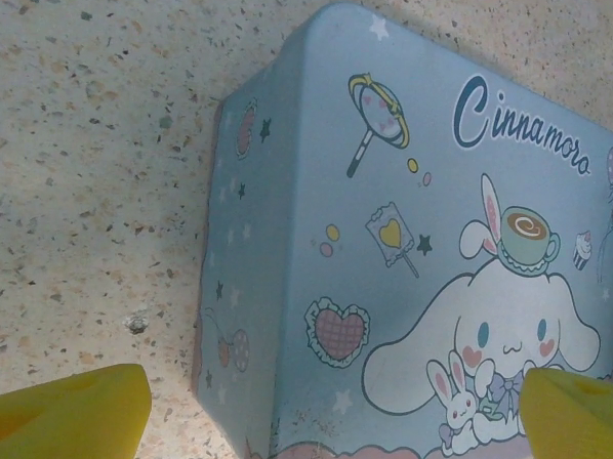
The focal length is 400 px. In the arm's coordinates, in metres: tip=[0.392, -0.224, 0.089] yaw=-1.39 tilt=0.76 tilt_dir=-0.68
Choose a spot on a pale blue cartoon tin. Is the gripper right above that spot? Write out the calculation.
Pale blue cartoon tin: pixel (417, 225)
Spot straight below the gripper: (330, 385)
Error right in the image: about 0.027 m
Error up in the image: about 0.038 m
Image right, in the arm's axes = (cos(yaw), sin(yaw)) = (cos(-1.39), sin(-1.39)) = (0.180, -0.984)
Image up, in the arm's axes = (-sin(yaw), cos(yaw)) = (0.984, 0.180)
Move = error right * image right + error up * image up = 0.027 * (0.180, -0.984) + 0.038 * (0.984, 0.180) = (0.042, -0.020) m
Goal = tip + move = (0.392, -0.224) + (0.042, -0.020) = (0.434, -0.244) m
Length of the move = sqrt(0.042^2 + (-0.020)^2) = 0.047 m
Lined up (within 0.02 m)? 0.047 >= 0.02, so no
